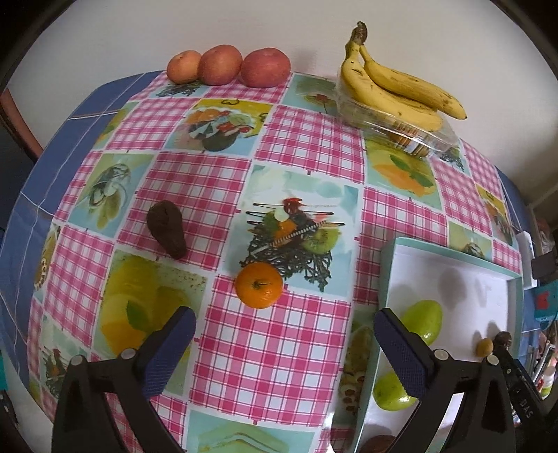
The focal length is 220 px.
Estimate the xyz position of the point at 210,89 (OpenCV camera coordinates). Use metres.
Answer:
(-0.119, -0.257, 0.271)

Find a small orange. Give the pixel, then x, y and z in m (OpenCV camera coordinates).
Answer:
(258,285), at (-0.017, 0.029, 0.153)

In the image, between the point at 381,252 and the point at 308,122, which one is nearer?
the point at 381,252

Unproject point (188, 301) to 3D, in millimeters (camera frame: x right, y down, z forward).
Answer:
(-82, 49, 170)

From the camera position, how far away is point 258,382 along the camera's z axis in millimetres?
153

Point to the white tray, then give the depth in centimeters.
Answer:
(450, 265), 19.5 centimeters

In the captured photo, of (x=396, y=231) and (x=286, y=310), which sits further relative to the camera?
(x=396, y=231)

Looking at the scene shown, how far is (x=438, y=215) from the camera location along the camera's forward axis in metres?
0.213

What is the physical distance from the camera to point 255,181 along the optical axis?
210mm

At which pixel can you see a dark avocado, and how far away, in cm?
(166, 229), 16.4 cm

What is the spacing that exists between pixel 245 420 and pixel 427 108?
432 mm

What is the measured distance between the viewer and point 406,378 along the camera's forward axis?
6.7 centimetres

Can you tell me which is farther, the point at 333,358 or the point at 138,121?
the point at 138,121

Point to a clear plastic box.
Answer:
(401, 127)

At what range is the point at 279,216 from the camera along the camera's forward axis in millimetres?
202

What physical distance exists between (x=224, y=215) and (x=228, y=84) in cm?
26.1

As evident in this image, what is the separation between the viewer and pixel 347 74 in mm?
185

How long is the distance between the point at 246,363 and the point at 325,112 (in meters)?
0.326

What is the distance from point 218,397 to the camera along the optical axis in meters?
0.144

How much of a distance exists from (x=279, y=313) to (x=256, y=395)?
0.076 meters

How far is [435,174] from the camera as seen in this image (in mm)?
241
